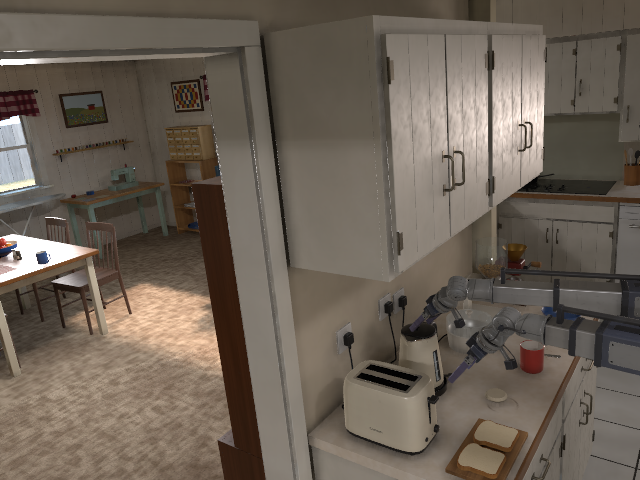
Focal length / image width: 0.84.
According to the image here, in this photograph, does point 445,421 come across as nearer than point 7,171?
Yes

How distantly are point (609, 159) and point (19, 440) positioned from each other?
191.28 inches

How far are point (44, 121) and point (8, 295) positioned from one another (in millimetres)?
2256

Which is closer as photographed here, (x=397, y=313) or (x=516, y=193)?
(x=397, y=313)

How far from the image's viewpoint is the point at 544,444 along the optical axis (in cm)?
174.1

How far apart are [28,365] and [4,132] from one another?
14.097 m

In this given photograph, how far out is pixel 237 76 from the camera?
1.350 meters

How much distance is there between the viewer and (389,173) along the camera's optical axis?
1309 millimetres

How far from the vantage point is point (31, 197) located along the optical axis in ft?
22.200

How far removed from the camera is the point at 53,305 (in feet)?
18.156

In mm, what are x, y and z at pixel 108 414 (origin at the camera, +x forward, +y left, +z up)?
(3534, 1373, -1133)

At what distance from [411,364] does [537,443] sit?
17.32 inches

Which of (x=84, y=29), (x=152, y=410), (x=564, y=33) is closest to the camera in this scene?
(x=84, y=29)

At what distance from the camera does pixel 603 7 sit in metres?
4.011

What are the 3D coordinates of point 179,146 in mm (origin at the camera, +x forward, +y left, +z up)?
(7341, 1895, 1261)

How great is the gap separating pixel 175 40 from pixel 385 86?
1.550 ft

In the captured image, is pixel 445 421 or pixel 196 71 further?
pixel 196 71

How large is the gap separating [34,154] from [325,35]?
656.0 cm

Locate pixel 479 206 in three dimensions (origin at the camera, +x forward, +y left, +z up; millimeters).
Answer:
(1800, -528, 111)

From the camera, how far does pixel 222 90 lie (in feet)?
4.569

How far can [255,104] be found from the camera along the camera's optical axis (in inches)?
54.01

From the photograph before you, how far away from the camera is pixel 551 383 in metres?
1.856

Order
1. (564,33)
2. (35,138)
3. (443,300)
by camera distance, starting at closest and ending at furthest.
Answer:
(443,300) → (564,33) → (35,138)
